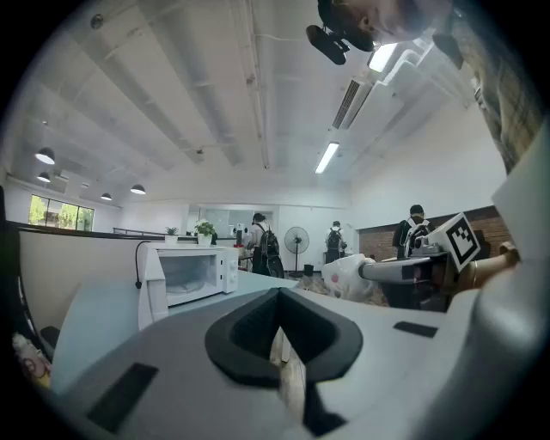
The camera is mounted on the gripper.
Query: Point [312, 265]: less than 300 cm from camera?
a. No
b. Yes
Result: a
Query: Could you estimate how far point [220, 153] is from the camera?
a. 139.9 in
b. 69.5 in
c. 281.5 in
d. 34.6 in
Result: a
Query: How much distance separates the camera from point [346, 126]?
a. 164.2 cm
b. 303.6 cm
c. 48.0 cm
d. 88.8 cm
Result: a
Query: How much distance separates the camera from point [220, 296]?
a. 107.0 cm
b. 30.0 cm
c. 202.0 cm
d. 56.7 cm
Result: d
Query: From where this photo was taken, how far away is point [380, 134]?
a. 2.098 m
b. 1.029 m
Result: a
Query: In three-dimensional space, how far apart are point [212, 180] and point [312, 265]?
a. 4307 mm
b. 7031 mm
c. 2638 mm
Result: a
